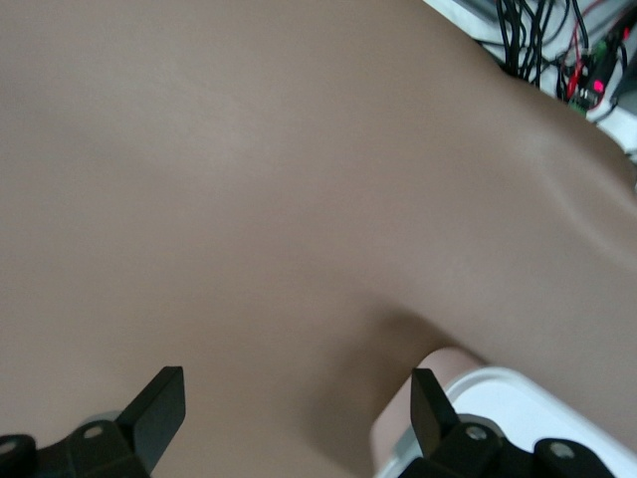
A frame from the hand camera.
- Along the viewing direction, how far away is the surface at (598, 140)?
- about 54.8cm
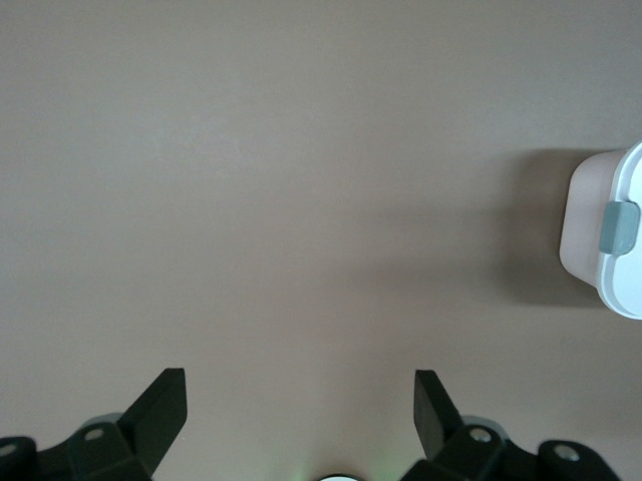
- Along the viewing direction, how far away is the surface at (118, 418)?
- about 11.8cm
